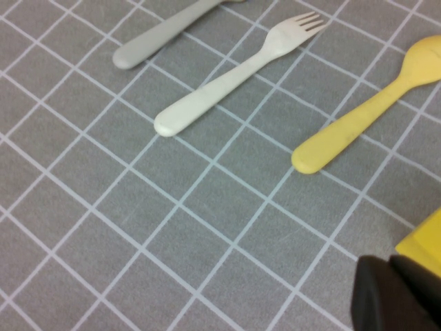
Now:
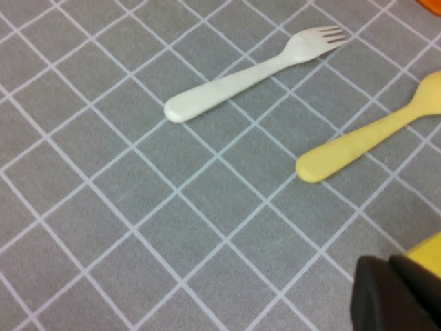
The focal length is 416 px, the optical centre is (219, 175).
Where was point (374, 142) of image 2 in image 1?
[367, 122]
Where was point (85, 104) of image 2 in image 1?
[77, 133]
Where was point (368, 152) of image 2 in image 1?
[363, 133]
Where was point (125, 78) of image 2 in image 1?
[112, 101]
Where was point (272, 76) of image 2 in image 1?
[256, 74]
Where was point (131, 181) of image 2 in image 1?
[133, 202]
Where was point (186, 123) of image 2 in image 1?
[177, 135]
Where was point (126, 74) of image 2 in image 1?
[113, 98]
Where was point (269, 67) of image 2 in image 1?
[251, 66]
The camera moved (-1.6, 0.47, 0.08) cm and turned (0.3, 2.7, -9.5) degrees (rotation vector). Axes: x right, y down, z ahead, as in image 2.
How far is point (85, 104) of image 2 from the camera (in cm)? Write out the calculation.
In image 1: (77, 133)
Lens distortion: small
With the camera's turn undone = (77, 133) rotated by (-0.3, -2.7, 9.5) degrees = (64, 110)
Parallax in x = 64 - 85 = -21 px
Pixels from centre = 64 - 219 = -155 px
Depth = (focal length · move right - pixels from centre · move ahead) / parallax = (416 · (-1.6) - (-155) · 0.08) / (-21) = (-665.6 - (-12.4)) / (-21) = -653.2 / (-21) = 31.1 cm
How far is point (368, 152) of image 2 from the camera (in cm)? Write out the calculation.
In image 1: (363, 133)
Lens distortion: small
With the camera's turn undone = (363, 133) rotated by (-0.3, -2.7, 9.5) degrees = (346, 158)
Parallax in x = 346 - 368 = -22 px
Pixels from centre = 346 - 219 = 127 px
Depth = (focal length · move right - pixels from centre · move ahead) / parallax = (416 · (-1.6) - 127 · 0.08) / (-22) = (-665.6 - 10.16) / (-22) = -675.76 / (-22) = 30.7 cm
